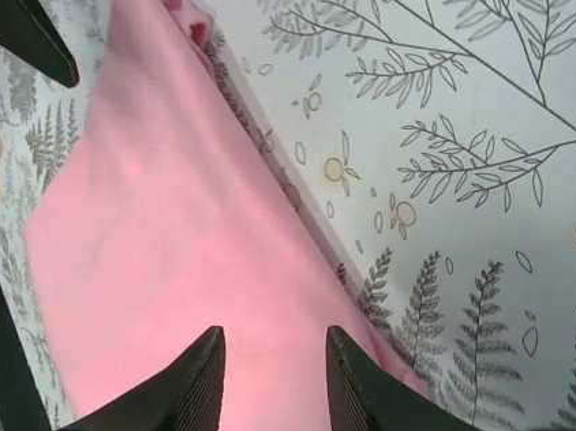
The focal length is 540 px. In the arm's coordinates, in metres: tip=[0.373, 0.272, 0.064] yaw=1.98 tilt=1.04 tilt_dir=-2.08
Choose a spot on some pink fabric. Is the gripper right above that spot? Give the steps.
Pink fabric: pixel (164, 235)
Where the gripper would land: (381, 311)
Error right in the image ≈ -0.116 m
Error up in the image ≈ 0.022 m
Image right, in the arm's axes = (cos(yaw), sin(yaw)) = (cos(1.98), sin(1.98)) = (-0.398, 0.917)
Image up, in the arm's axes = (-sin(yaw), cos(yaw)) = (-0.917, -0.398)
Move = error right * image right + error up * image up = -0.116 * (-0.398, 0.917) + 0.022 * (-0.917, -0.398) = (0.026, -0.115) m
New position = tip + move = (0.373, 0.272) + (0.026, -0.115) = (0.399, 0.157) m
Distance to move = sqrt(0.026^2 + (-0.115)^2) = 0.118 m
Lined up (within 0.02 m)? 0.118 >= 0.02, so no
